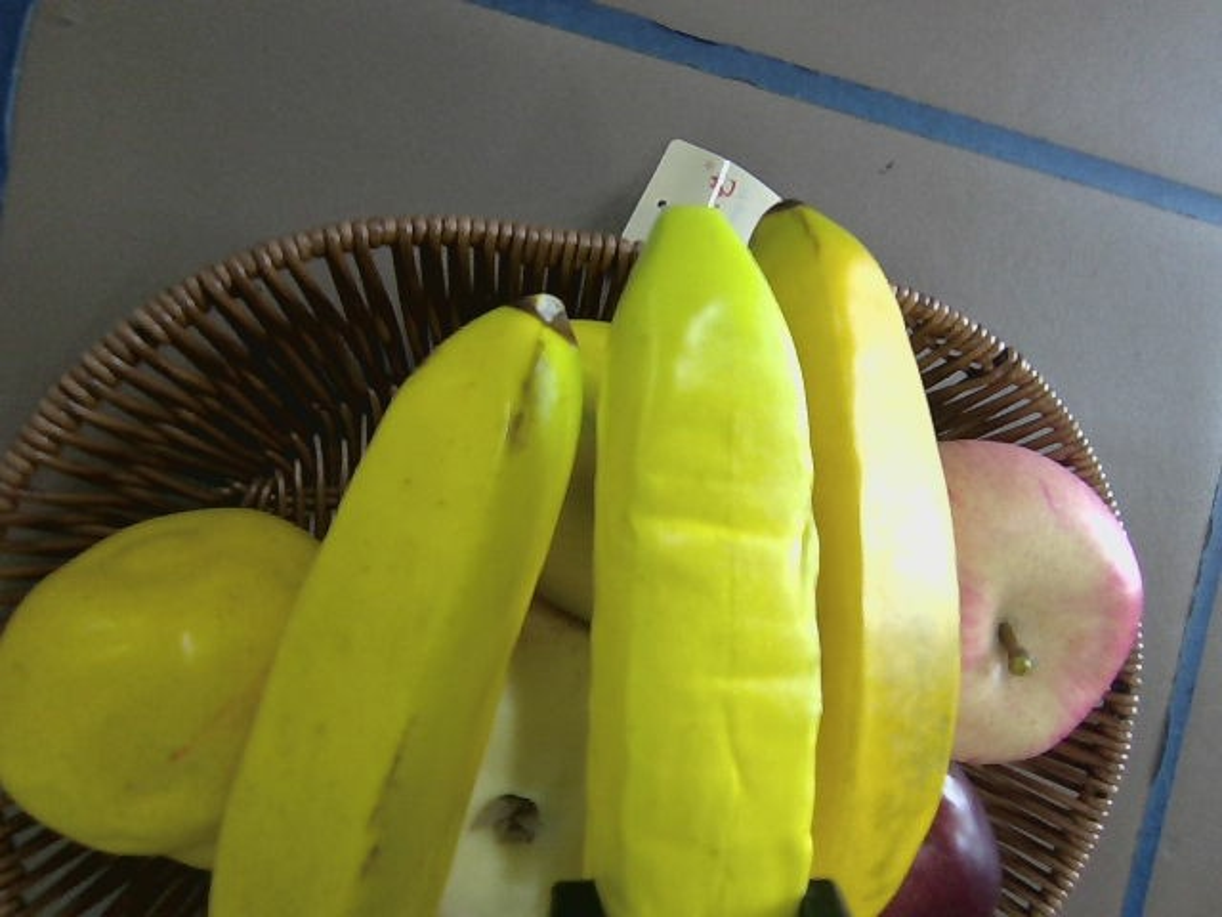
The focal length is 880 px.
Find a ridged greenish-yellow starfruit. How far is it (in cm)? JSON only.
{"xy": [695, 574], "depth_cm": 12.0}
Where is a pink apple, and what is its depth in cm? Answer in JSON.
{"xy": [1033, 595], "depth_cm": 20.7}
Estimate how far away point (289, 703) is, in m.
0.156
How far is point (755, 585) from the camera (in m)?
0.121
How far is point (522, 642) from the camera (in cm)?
18.4
